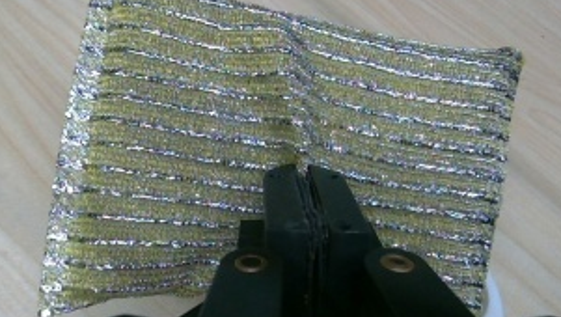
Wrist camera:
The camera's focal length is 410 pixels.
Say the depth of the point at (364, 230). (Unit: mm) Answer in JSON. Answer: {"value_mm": 76}
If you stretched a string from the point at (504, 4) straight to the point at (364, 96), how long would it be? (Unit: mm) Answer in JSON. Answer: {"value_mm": 139}
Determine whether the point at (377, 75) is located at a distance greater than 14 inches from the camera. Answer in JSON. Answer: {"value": false}
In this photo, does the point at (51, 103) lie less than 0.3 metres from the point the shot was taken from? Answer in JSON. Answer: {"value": true}
